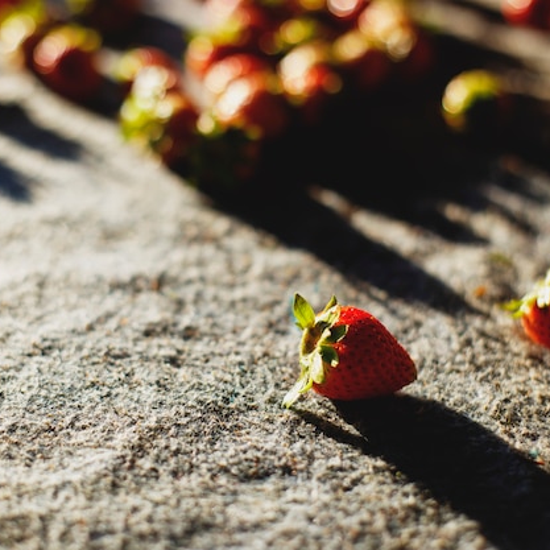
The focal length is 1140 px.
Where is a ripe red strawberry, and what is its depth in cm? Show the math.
Location: (347, 354)
Endpoints: (297, 325), (413, 380)
Apparent span = sqrt((413 - 297)**2 + (380 - 325)**2) = 128 px
Real span ~ 3.4 cm
Depth = focal length * real span / apparent span = 1140 * 3.4 / 128 = 30.3 cm
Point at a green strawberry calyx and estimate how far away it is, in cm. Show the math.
Location: (315, 344)
Endpoints: (289, 406), (331, 297)
Apparent span = sqrt((331 - 289)**2 + (406 - 297)**2) = 117 px
Real span ~ 3.1 cm
Depth = focal length * real span / apparent span = 1140 * 3.1 / 117 = 30.2 cm
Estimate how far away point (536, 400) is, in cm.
31.6
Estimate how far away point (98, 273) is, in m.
0.360
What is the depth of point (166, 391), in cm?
31.7
